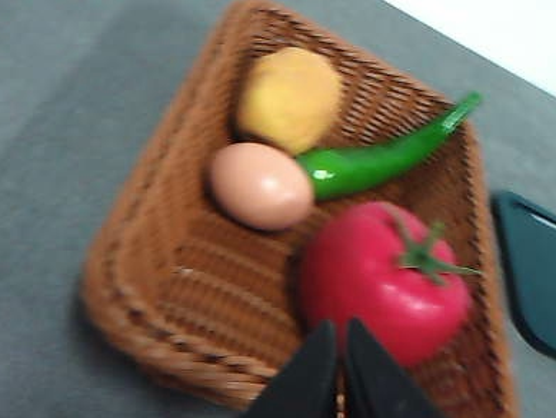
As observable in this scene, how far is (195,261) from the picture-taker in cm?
33.3

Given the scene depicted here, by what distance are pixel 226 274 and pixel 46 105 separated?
0.140 m

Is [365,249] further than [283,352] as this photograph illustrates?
No

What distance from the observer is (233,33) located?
1.294 feet

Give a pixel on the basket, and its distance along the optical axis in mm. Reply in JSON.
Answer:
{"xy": [159, 266], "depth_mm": 309}

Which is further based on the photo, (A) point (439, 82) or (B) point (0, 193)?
(A) point (439, 82)

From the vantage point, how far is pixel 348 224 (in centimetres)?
30.7

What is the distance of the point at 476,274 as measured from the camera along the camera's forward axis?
34.8 cm

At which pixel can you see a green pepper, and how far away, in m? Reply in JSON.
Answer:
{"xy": [376, 156], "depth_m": 0.415}

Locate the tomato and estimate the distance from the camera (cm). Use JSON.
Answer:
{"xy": [385, 284], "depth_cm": 28.7}

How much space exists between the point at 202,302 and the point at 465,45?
21.95 inches

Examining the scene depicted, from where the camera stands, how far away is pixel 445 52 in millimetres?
709

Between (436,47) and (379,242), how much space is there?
46.9 centimetres

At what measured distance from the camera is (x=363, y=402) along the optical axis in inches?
3.67

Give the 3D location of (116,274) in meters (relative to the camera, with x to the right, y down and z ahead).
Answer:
(-0.057, 0.023, 0.240)

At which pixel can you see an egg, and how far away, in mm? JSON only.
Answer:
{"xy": [260, 186], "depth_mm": 340}

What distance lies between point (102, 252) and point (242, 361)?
0.065m

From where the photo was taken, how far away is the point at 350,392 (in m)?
0.110

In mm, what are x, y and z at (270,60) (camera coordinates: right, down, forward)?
(-4, -88, 386)

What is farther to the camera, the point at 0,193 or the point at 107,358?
the point at 0,193

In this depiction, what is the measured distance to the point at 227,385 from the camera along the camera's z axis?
0.237 metres
